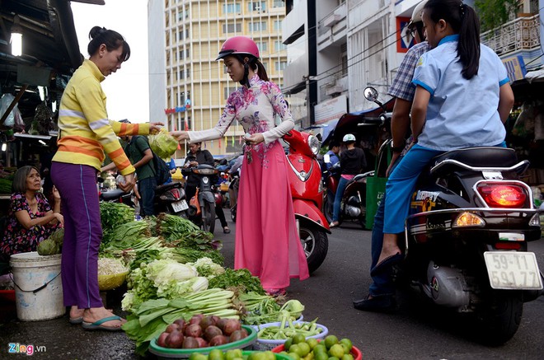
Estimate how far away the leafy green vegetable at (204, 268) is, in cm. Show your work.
Opposite edges: (188, 263), (225, 270)
True size ~ 31.6 cm
Size in pixels = sqrt((225 - 188)**2 + (270 - 263)**2) = 38 px
Focal length ~ 540 px
Distance = focal length * true size / size in pixels = 540 * 31.6 / 38 = 449.1 cm
